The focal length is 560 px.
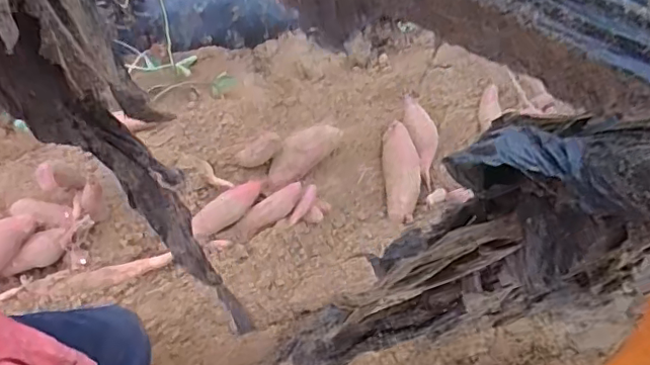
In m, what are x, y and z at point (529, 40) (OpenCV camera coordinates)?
(0.070, -0.049, 0.199)

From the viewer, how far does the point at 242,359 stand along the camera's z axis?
4.027ft

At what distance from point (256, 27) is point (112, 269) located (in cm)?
75.6

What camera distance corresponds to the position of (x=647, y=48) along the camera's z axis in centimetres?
15.4

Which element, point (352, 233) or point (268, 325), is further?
point (352, 233)

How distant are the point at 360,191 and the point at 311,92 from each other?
34.7 centimetres

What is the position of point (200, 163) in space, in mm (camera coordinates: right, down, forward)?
(-300, -46, 1352)

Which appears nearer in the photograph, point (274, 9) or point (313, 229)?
point (313, 229)

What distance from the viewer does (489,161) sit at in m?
0.281

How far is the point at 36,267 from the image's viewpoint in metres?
1.171

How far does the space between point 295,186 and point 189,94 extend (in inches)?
18.37

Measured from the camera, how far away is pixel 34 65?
418mm

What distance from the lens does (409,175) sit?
1.354m

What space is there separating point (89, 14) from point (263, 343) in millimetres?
918

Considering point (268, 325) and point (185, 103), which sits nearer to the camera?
point (268, 325)

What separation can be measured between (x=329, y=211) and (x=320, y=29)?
44.31 inches

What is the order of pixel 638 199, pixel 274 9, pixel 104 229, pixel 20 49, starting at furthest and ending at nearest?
pixel 274 9, pixel 104 229, pixel 20 49, pixel 638 199

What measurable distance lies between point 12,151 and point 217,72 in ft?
1.868

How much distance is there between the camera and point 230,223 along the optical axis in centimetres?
127.5

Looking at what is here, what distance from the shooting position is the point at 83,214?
1.158 m

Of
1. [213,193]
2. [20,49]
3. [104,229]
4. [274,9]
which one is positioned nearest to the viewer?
[20,49]

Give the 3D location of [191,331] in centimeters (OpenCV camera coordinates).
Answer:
(-28.0, 31.3, 116.4)

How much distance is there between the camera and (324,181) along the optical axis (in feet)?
4.749
